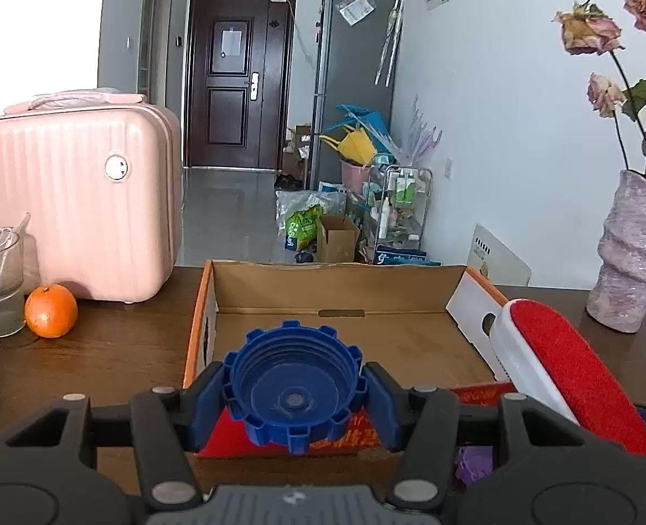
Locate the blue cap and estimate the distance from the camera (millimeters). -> (293, 389), 145 mm
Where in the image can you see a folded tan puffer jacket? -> There isn't a folded tan puffer jacket in this view.
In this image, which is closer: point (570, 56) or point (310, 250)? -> point (570, 56)
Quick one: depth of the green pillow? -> I don't see a green pillow.
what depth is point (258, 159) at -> 4620 mm
